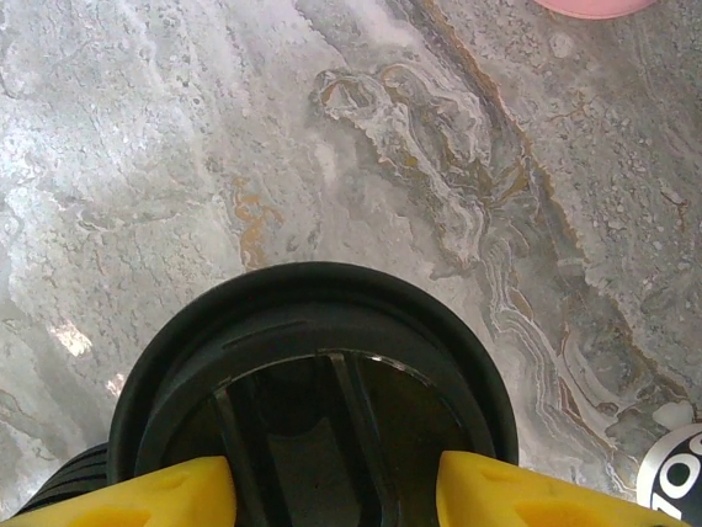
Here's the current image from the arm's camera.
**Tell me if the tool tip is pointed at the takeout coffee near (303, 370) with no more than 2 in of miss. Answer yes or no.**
Yes.

